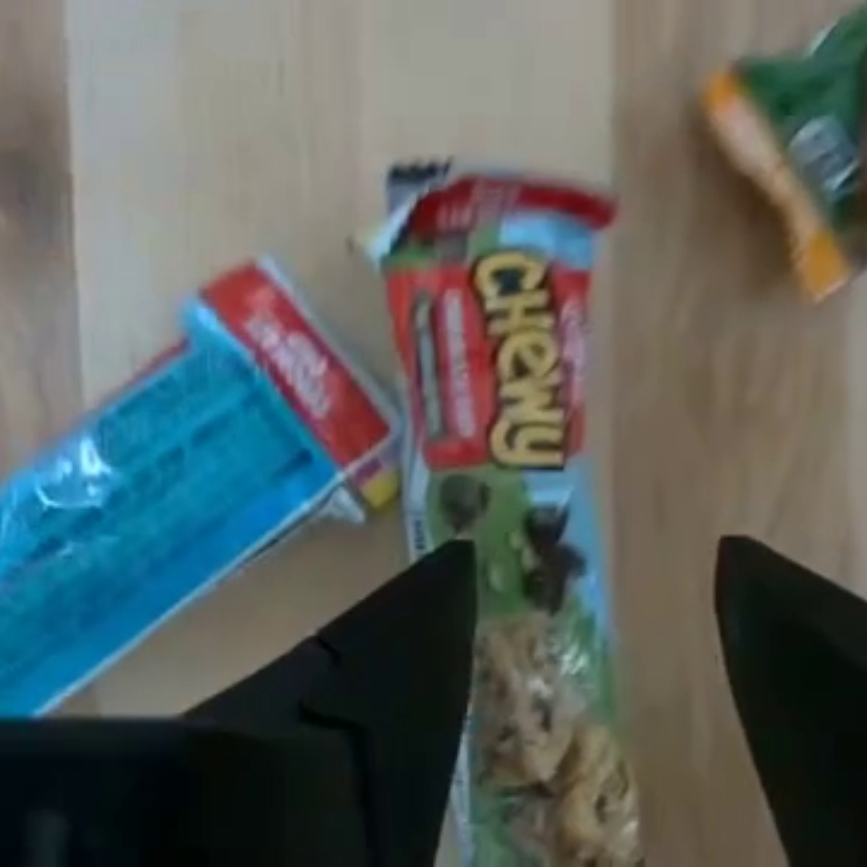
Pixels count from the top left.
**To grab the Chewy bar at (504,504) from the side while staying clear of the blue bar at (119,543), approach from its right or left side, camera's view?**
right

**Suppose someone at the camera is told the Chewy bar at (504,504) is rightward of the blue bar at (119,543). Were they told the truth?**
yes

